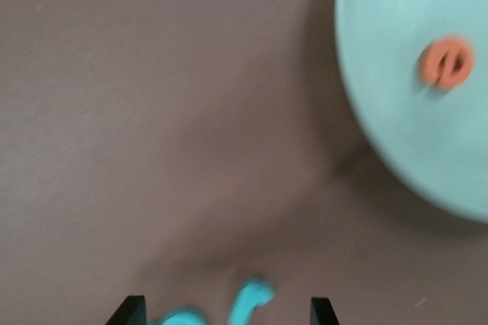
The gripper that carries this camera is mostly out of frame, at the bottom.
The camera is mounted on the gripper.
<question>the blue plate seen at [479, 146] relative to the jaws, all three axes please
Use cm. Number only. Use signs: + is right and up and forward.</question>
<answer>[13.2, 7.0, 4.6]</answer>
